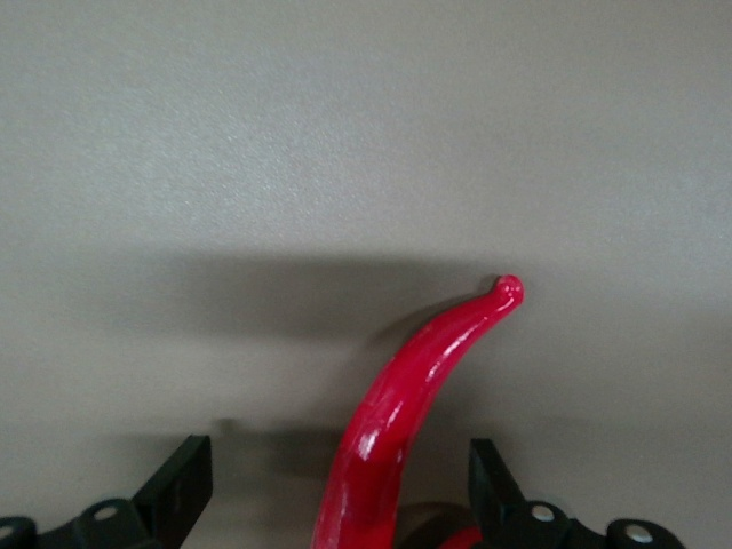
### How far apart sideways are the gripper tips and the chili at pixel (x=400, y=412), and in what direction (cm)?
right: 2.1 centimetres

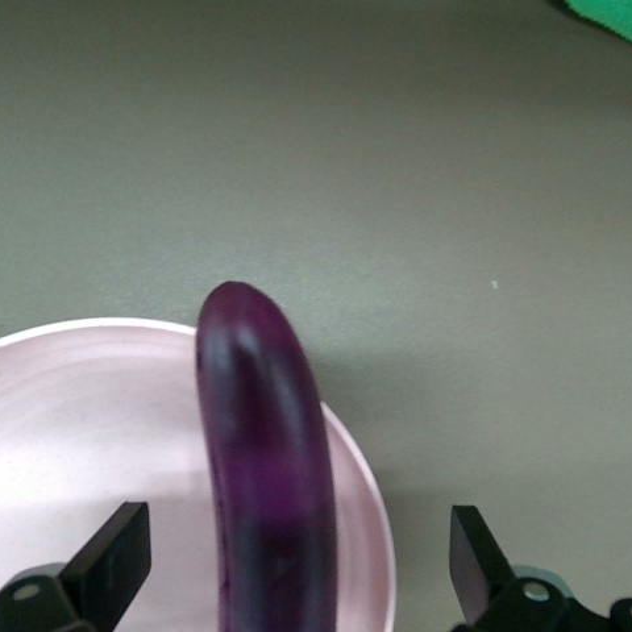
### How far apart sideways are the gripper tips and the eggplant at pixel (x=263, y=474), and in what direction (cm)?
left: 1.0 centimetres

